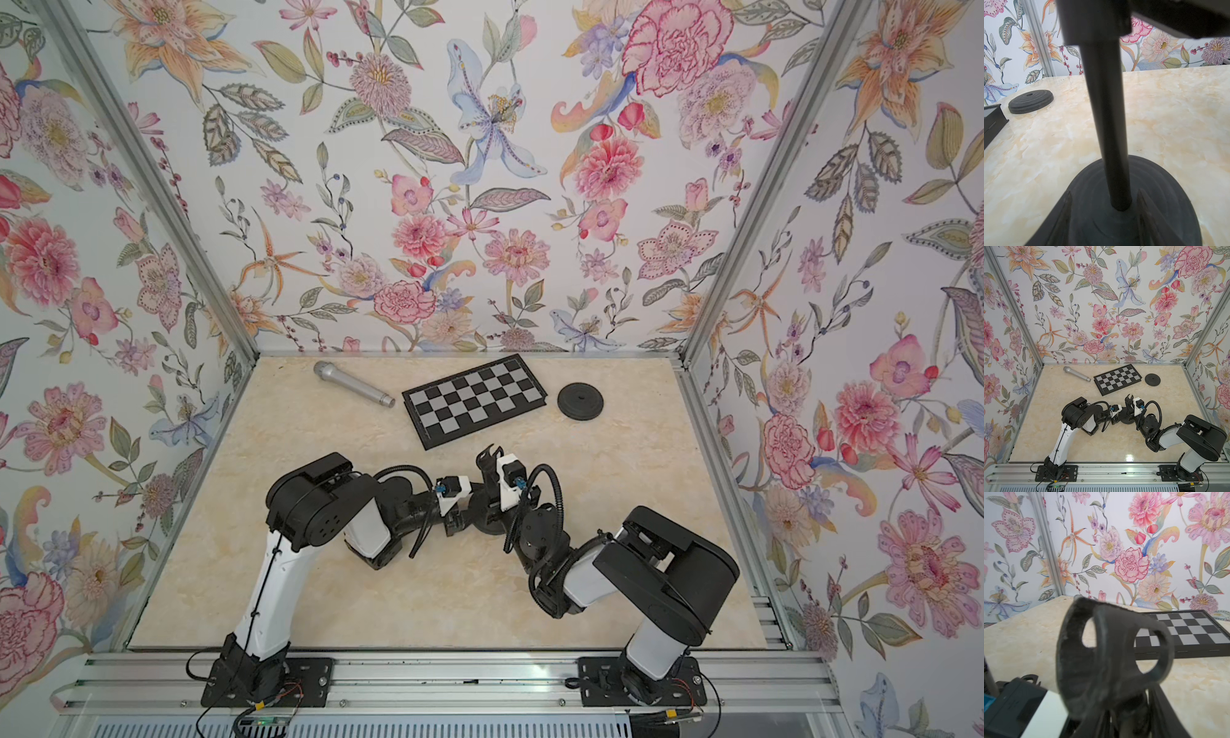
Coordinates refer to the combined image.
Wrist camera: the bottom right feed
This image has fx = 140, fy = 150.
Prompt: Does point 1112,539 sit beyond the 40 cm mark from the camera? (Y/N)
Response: Y

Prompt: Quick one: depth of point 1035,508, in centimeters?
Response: 65.4 cm

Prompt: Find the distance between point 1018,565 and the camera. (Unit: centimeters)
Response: 65.3 cm

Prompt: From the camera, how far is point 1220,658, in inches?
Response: 11.3 in

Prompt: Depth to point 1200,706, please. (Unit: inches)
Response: 8.5 in

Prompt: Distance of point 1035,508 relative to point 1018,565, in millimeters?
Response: 246 mm

